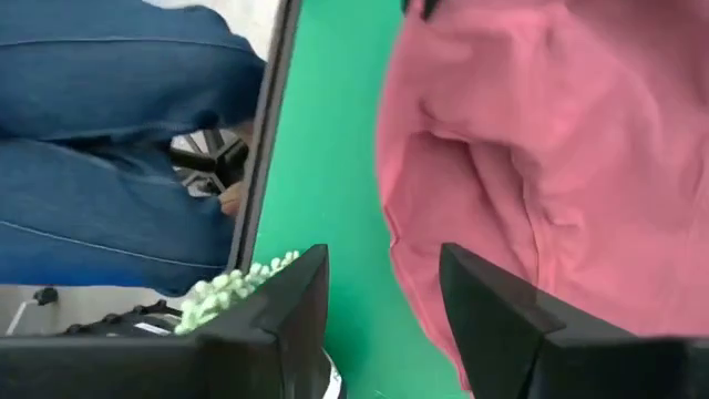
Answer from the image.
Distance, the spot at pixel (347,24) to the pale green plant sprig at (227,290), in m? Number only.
0.215
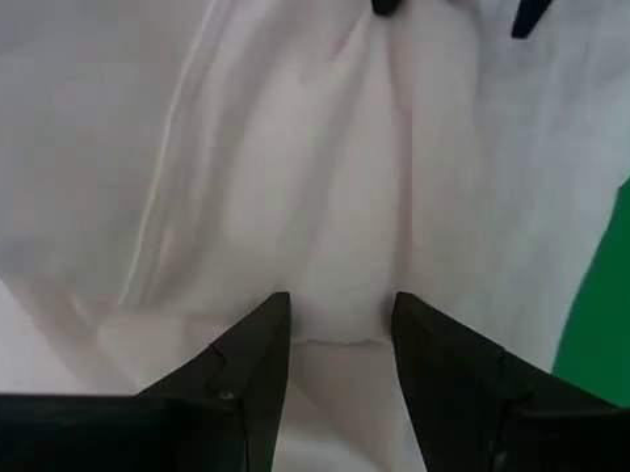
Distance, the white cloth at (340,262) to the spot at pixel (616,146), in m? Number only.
0.085
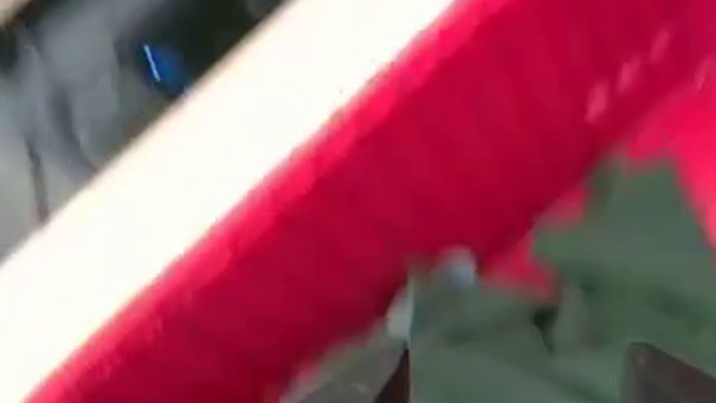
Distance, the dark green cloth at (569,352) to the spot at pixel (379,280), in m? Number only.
0.132
